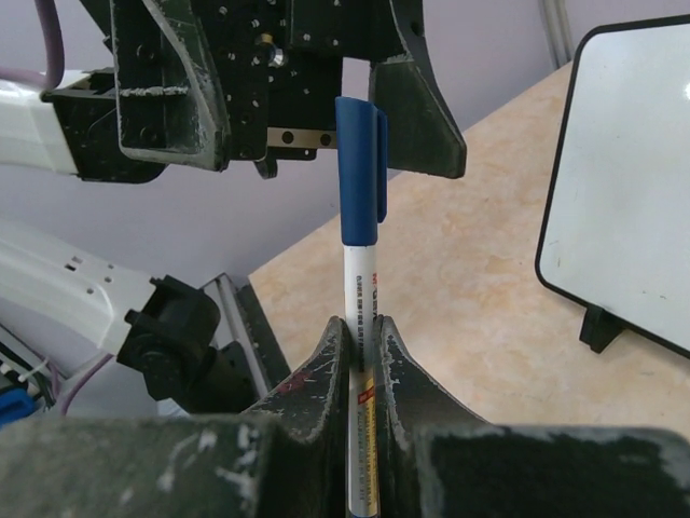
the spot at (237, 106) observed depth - 20.8 centimetres
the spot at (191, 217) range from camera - 73.4 centimetres
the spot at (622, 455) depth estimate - 3.1 centimetres
